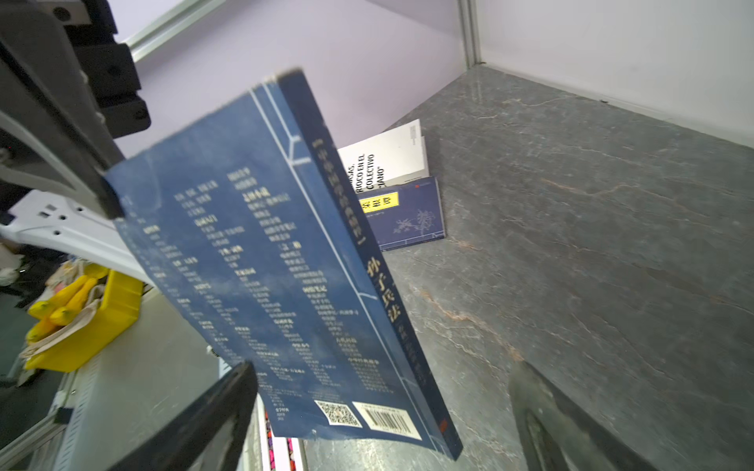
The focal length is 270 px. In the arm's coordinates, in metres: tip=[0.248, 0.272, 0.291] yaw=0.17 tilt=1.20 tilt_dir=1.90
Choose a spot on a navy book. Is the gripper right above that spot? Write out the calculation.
Navy book: at (247, 234)
Going straight down, the gripper lands at: (397, 389)
Offset right in the picture ≈ -0.033 m
Offset up in the picture ≈ 0.039 m
Picture right, in the arm's axes = (cos(yaw), sin(yaw)) = (cos(0.17), sin(0.17)) = (0.986, 0.169)
Picture up, in the arm's axes = (-sin(yaw), cos(yaw)) = (-0.169, 0.986)
Move = offset right * picture right + offset up * picture up = -0.033 * (0.986, 0.169) + 0.039 * (-0.169, 0.986) = (-0.039, 0.033) m
Goal = tip + move = (0.248, 0.272) + (-0.039, 0.033) = (0.209, 0.305) m
Length of the move = sqrt((-0.039)^2 + 0.033^2) = 0.051 m
Lined up (within 0.02 m)? 0.051 >= 0.02, so no
